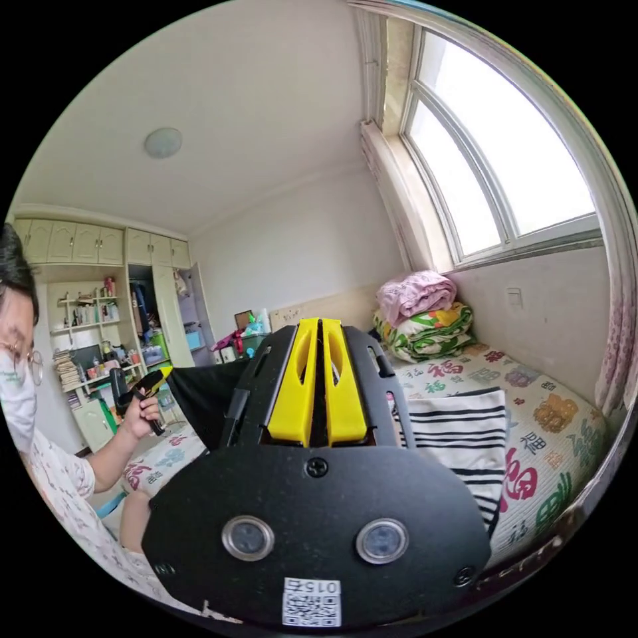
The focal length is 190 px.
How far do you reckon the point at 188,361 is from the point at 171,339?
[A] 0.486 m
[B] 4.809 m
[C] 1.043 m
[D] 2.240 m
A
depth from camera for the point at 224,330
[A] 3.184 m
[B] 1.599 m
A
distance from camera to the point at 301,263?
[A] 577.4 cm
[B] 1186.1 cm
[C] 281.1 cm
C
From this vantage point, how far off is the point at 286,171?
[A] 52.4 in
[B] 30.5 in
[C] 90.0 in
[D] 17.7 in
C
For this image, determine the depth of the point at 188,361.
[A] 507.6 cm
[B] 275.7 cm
B
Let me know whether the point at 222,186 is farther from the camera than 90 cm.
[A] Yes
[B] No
A
